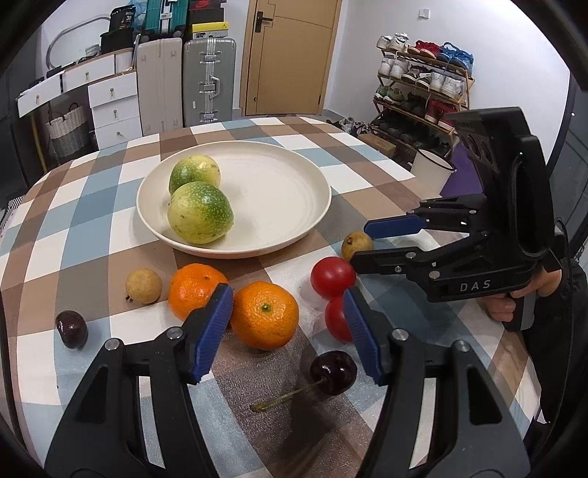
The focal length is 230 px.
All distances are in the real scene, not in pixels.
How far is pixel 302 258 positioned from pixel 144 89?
5.826 feet

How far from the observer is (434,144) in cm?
140.7

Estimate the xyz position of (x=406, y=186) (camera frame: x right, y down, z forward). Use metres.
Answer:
(0.217, -0.079, 0.368)

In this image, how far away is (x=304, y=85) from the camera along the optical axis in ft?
7.509

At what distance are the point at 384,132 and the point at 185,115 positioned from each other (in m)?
1.642

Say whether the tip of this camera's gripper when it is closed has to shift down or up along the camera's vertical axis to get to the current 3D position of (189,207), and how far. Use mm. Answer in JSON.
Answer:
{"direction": "up", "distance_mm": 54}

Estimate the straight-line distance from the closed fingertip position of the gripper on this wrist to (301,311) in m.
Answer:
0.055

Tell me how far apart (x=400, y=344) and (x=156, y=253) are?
0.714 ft

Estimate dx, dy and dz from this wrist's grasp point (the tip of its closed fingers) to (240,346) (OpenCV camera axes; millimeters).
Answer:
(-35, 50, 18)

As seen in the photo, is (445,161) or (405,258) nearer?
(405,258)

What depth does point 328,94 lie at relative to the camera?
2544 mm

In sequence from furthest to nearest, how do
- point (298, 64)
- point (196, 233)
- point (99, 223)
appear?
point (298, 64) > point (99, 223) > point (196, 233)

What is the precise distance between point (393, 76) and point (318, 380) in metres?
1.959

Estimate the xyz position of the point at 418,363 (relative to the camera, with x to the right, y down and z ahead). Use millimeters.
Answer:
(43, 44, 56)

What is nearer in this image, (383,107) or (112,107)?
(112,107)

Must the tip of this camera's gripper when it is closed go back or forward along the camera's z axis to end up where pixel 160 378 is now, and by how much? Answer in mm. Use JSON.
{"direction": "back", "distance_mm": 80}

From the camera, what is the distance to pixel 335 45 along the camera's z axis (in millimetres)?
2019

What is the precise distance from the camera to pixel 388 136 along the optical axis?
5.410ft

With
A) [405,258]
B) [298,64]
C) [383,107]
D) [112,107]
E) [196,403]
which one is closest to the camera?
[196,403]

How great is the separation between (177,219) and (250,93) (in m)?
2.456

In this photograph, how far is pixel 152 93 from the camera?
1.227 m

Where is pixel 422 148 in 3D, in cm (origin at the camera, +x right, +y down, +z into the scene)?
(100.5, -60.8, 139.3)

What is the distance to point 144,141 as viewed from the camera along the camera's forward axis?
15.48 inches

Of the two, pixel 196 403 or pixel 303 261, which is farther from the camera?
pixel 303 261

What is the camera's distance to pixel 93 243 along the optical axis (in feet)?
0.619

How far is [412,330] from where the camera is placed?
166 millimetres

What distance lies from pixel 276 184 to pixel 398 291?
201mm
